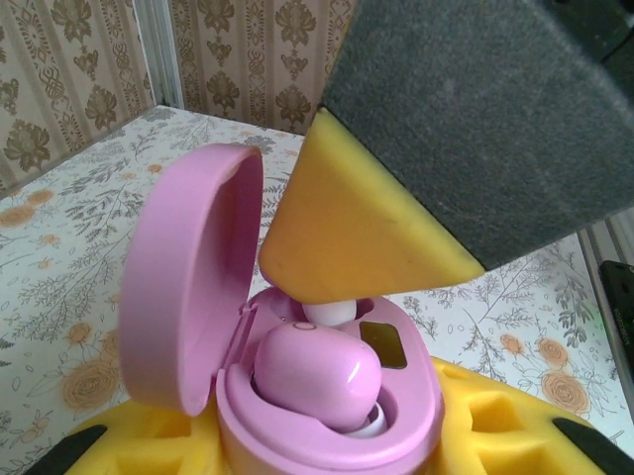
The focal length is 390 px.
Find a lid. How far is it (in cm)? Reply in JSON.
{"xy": [190, 259], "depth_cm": 4.4}
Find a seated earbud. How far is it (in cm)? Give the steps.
Pixel: (315, 371)
Edges: (258, 349), (377, 396)
Size in pixels = √((377 - 258)² + (396 - 349)²) = 128 px
True size ≈ 2.0 cm
Depth = focal length · true size / size in pixels = 390 · 2.0 / 128 = 6.1 cm
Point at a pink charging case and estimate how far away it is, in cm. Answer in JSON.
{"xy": [168, 309], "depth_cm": 4.5}
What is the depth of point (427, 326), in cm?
37.8
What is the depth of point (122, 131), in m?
0.623
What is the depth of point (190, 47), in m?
0.691
